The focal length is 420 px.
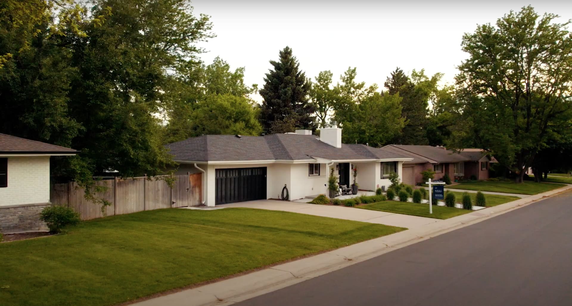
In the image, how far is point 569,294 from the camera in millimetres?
8516

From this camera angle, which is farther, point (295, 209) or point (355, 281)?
point (295, 209)

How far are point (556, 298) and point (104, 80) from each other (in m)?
17.3

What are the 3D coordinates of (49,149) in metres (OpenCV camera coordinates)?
(-8.08, -0.12, 14.43)

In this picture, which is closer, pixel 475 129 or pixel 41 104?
pixel 41 104

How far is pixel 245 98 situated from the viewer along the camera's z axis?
174 feet

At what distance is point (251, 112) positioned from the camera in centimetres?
4909

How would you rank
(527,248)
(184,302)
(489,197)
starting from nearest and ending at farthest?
(184,302) → (527,248) → (489,197)

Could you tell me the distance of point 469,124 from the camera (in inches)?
1794

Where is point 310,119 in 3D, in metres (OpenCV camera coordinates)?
(3.26, -4.48, 56.62)

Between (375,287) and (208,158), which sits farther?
(208,158)

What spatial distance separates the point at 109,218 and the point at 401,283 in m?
12.7

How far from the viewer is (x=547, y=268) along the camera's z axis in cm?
1063

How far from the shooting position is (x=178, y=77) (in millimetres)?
27688

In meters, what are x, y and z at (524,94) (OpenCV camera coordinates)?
(25.02, -6.12, 44.19)

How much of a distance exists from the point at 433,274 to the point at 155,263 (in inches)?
267

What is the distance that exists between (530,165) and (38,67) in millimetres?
49782

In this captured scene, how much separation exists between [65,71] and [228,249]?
9796 mm

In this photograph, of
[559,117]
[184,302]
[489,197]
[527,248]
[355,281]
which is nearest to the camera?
[184,302]

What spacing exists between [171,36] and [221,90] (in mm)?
34088

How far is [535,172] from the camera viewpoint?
49.4m

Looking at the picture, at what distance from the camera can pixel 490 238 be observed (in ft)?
49.5

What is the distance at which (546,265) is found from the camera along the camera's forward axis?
36.1 ft
